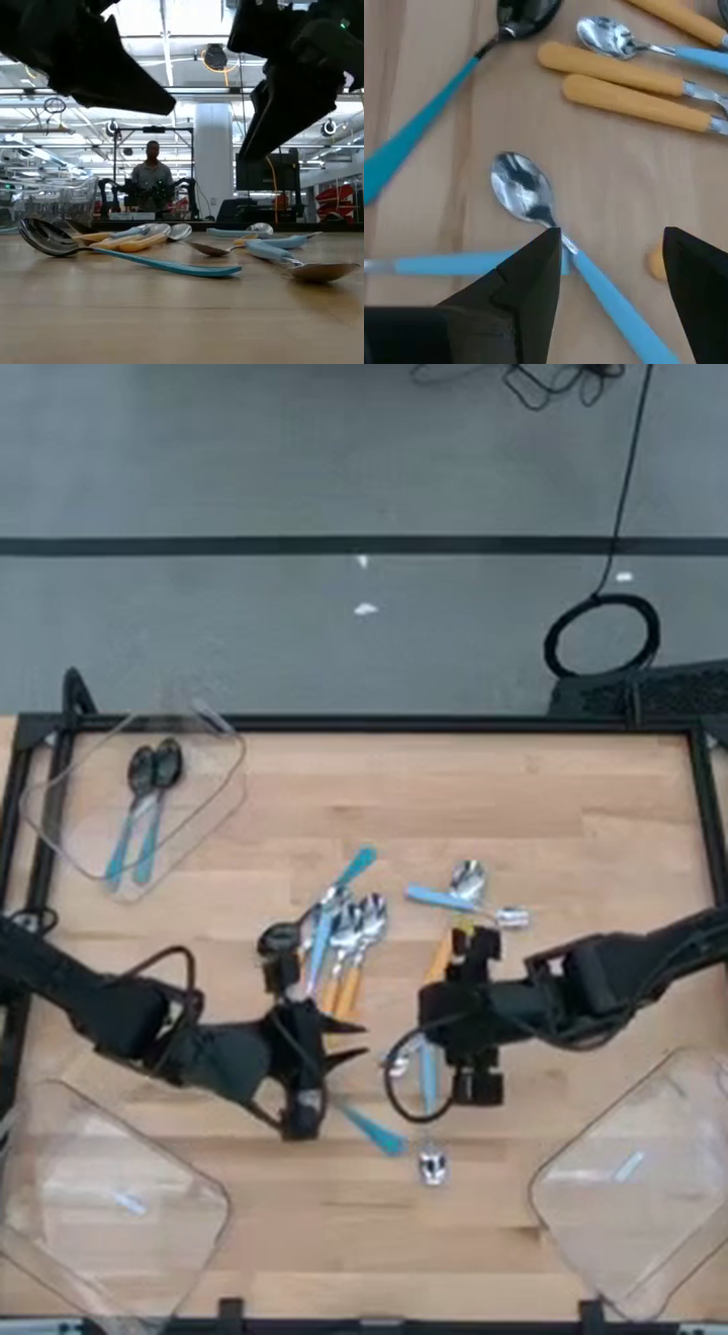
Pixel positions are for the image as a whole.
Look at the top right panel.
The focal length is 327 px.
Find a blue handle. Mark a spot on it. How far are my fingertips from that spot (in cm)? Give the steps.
Where the fingertips would meet: pixel (611, 239), depth: about 10.9 cm
Blue handle: pixel (617, 303), depth: about 17.3 cm
Forward = object depth - fingertip depth = 17.3 - 10.9 = 6.4 cm
Right of the fingertips: about 0.9 cm
Down from the fingertips: about 4.5 cm
Distance = sqrt(forward^2 + right^2 + down^2) = sqrt(6.4^2 + 0.9^2 + 4.5^2) = 7.9 cm
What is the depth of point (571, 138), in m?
0.203
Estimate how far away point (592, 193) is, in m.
0.195
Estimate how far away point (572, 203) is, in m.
0.192
